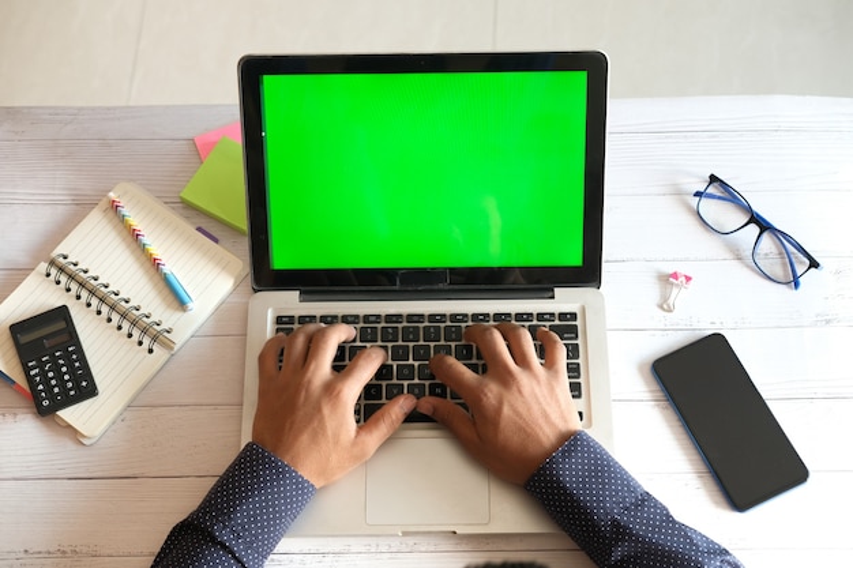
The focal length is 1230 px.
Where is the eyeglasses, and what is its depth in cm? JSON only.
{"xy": [767, 240], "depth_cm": 114.4}
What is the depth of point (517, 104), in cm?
107.1
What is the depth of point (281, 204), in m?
1.095
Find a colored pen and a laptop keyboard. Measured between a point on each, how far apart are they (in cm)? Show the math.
Colored pen: at (150, 252), depth ≈ 113.0 cm
Laptop keyboard: at (431, 342), depth ≈ 109.2 cm
Offset in the image plane ≈ 27.0 cm
Depth offset = 113.0 - 109.2 = 3.8 cm
Distance = √(offset in the image plane² + depth offset²) = √(27.0² + 3.8²) = 27.3 cm
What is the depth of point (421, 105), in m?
1.074
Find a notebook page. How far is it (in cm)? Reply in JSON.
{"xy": [136, 267], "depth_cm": 113.3}
